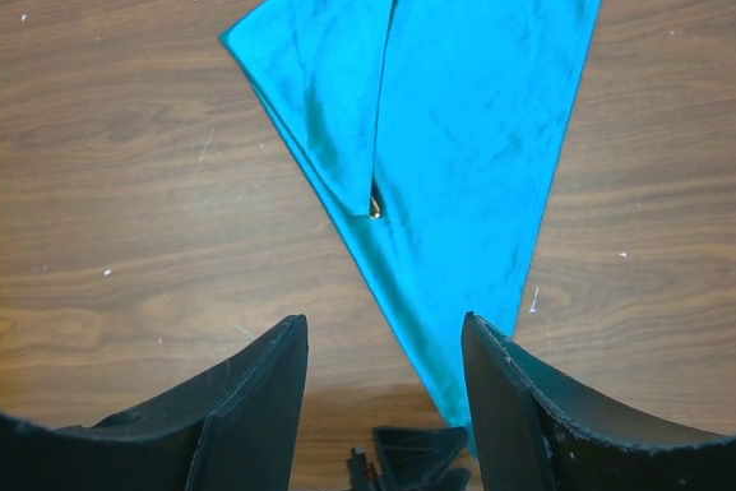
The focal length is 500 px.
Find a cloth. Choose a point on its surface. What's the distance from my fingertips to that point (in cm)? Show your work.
Where the fingertips would meet: at (383, 322), depth ≈ 14.9 cm
Cloth: at (412, 72), depth ≈ 44.3 cm
Forward = object depth − fingertip depth = 44.3 − 14.9 = 29.4 cm
Right of the fingertips ≈ 2.3 cm
Down from the fingertips ≈ -18.6 cm
Total distance = √(forward² + right² + down²) = √(29.4² + 2.3² + (-18.6)²) = 34.9 cm
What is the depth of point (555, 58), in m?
0.422
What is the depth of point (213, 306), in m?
0.490
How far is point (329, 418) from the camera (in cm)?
47.7
